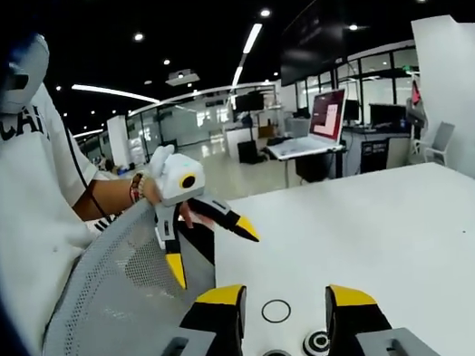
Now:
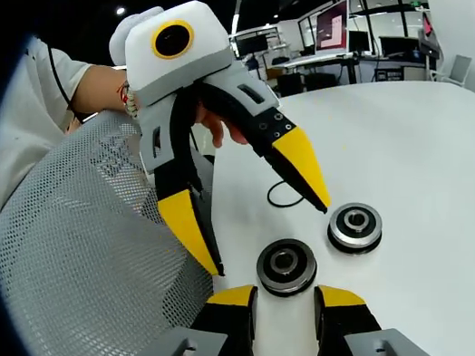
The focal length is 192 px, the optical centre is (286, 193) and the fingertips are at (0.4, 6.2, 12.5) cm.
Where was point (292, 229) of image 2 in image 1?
[280, 340]
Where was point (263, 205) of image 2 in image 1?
[258, 318]
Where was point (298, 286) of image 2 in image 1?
out of view
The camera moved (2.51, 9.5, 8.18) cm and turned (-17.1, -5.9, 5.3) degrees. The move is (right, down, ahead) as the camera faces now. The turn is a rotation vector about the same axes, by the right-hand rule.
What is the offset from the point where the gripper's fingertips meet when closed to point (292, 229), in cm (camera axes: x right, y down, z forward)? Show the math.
Same point in image 1: (280, 340)
Lens distortion: too large to triangulate
Depth by eye ≈ 17.0 cm
Right of the camera = (x − centre x) × depth / focal length = (292 − 286) × 17.0 / 192 = 0.5 cm
Down from the camera = (y − centre y) × depth / focal length = (229 − 193) × 17.0 / 192 = 3.2 cm
From the fingertips = (right, down, depth) − fingertips = (0.5, 3.2, 17.0) − (0.4, 6.2, 12.5) = (0.1, -3.0, 4.5) cm
Between the fingers? no
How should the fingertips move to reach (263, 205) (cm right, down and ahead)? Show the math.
Same point in image 1: (258, 318)
Lens distortion: too large to triangulate
Depth by eye ≈ 20.2 cm
Right of the camera = (x − centre x) × depth / focal length = (263 − 286) × 20.2 / 192 = -2.4 cm
Down from the camera = (y − centre y) × depth / focal length = (205 − 193) × 20.2 / 192 = 1.3 cm
From the fingertips = (right, down, depth) − fingertips = (-2.4, 1.3, 20.2) − (0.4, 6.2, 12.5) = (-2.8, -4.9, 7.7) cm
Between the fingers? no
